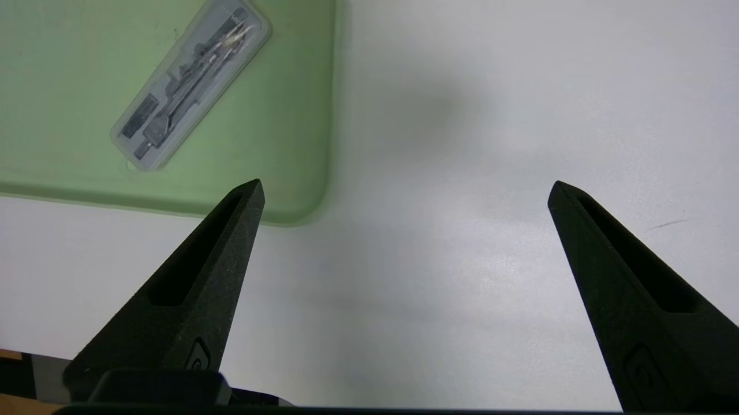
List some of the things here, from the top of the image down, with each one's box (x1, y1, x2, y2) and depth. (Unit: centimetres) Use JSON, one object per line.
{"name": "green tray", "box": [0, 0, 335, 225], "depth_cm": 24.6}
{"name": "clear plastic case", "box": [111, 0, 270, 171], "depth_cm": 21.6}

